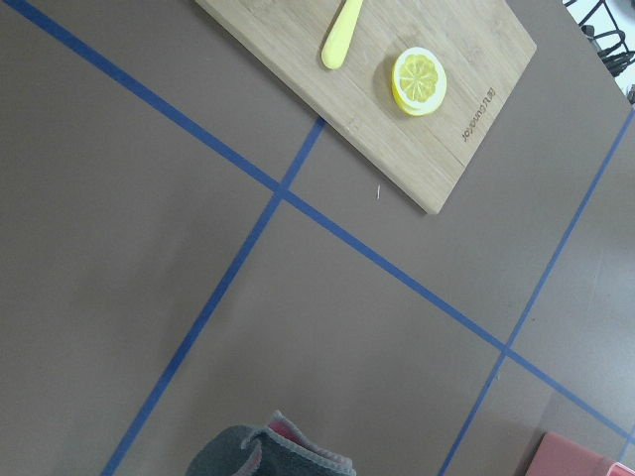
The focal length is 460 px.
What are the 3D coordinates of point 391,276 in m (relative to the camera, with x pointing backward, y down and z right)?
(-0.520, 0.040, 0.083)

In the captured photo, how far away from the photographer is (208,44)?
1.295ft

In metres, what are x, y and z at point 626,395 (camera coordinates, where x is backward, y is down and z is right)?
(-0.782, 0.263, 0.526)

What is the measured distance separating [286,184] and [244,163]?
0.046 metres

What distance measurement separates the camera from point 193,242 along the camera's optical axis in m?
0.415

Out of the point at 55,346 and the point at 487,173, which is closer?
the point at 55,346

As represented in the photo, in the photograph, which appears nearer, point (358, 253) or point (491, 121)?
point (358, 253)

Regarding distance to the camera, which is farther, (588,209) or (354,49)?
(588,209)

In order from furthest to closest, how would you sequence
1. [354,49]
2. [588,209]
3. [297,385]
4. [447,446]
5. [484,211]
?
[588,209] → [447,446] → [484,211] → [297,385] → [354,49]

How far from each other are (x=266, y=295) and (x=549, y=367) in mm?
465

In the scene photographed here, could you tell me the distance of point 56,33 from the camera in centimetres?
34.5

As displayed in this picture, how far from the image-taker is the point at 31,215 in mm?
356

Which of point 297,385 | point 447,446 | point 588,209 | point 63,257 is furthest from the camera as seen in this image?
point 588,209

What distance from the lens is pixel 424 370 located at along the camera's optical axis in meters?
0.564

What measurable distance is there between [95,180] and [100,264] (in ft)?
0.226

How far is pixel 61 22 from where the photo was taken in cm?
34.5

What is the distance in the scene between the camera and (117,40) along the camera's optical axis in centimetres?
36.4

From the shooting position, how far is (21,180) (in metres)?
0.350

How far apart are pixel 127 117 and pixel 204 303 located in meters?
0.175

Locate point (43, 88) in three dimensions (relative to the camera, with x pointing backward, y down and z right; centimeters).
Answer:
(-34.7, -11.5, -20.7)

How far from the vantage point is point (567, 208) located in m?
0.635

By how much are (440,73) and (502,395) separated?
439 mm

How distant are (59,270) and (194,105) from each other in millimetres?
176
